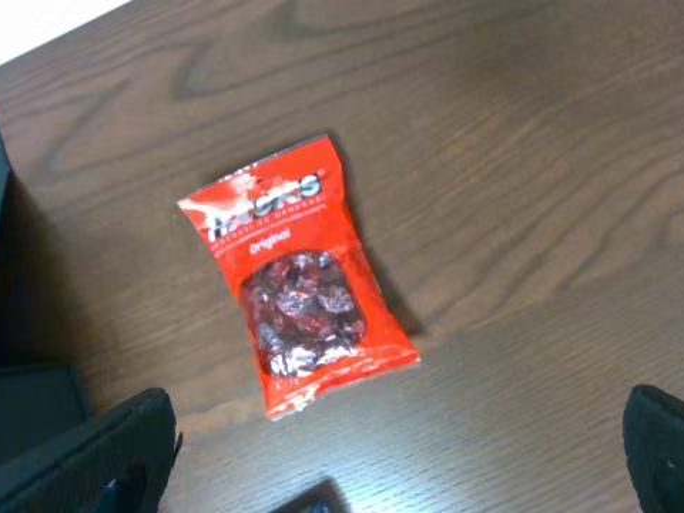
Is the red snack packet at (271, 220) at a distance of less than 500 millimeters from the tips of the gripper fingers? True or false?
True.

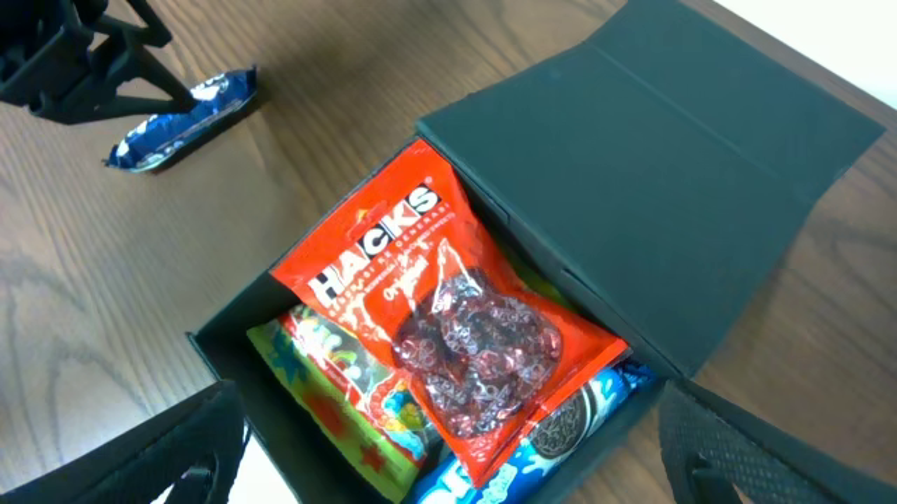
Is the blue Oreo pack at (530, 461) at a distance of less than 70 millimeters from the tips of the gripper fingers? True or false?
False.

